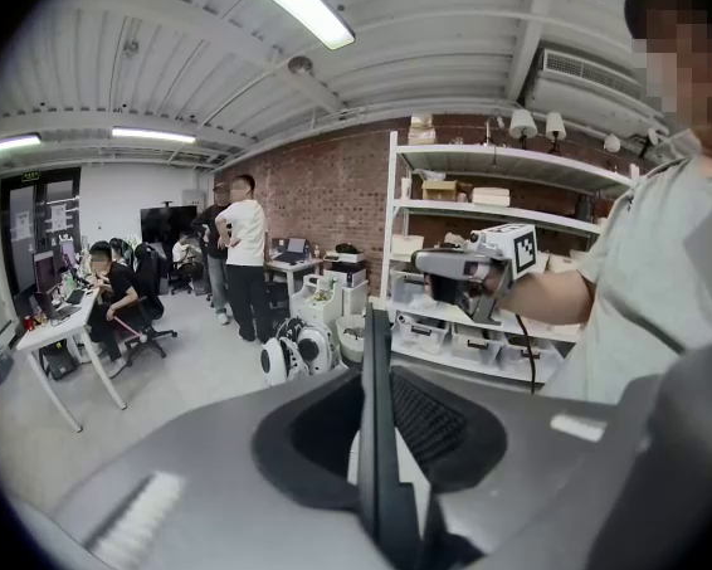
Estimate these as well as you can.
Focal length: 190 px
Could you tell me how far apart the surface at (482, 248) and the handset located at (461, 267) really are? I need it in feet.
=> 0.2
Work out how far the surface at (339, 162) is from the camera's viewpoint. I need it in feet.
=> 7.3
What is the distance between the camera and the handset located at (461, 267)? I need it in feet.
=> 0.8
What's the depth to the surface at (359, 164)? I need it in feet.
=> 6.9
